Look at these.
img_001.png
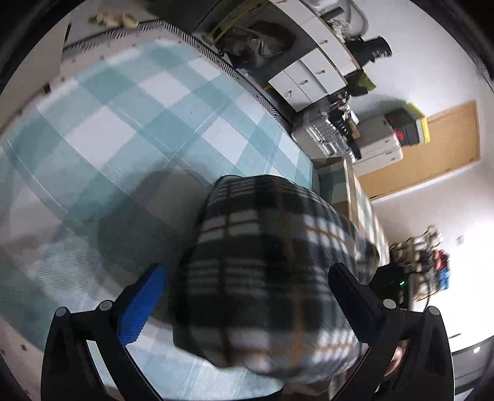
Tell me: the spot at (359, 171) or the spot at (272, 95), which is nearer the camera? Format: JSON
{"estimate": "spot at (272, 95)"}
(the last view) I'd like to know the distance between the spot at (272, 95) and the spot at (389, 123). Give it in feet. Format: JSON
{"estimate_ft": 3.5}
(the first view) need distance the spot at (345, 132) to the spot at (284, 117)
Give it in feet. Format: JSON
{"estimate_ft": 1.5}
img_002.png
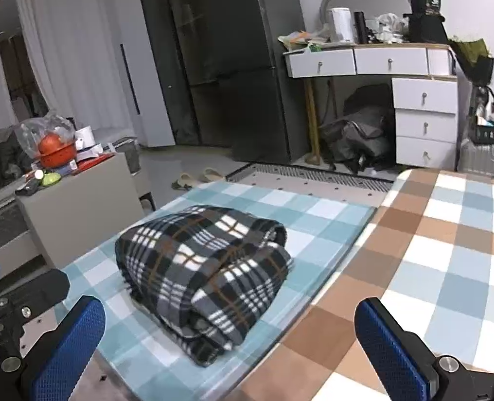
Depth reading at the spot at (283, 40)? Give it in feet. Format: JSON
{"estimate_ft": 5.0}
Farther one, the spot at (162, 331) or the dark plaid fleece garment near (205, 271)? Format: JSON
{"estimate": "spot at (162, 331)"}
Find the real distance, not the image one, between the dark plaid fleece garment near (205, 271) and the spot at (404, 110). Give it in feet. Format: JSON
{"estimate_ft": 4.3}
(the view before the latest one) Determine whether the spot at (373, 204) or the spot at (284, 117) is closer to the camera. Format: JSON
{"estimate": "spot at (284, 117)"}
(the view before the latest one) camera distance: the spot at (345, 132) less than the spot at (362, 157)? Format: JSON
{"estimate": true}
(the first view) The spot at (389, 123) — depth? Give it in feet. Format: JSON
{"estimate_ft": 3.9}
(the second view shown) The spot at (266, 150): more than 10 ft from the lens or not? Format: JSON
{"estimate": false}
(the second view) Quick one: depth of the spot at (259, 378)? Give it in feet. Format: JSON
{"estimate_ft": 0.7}
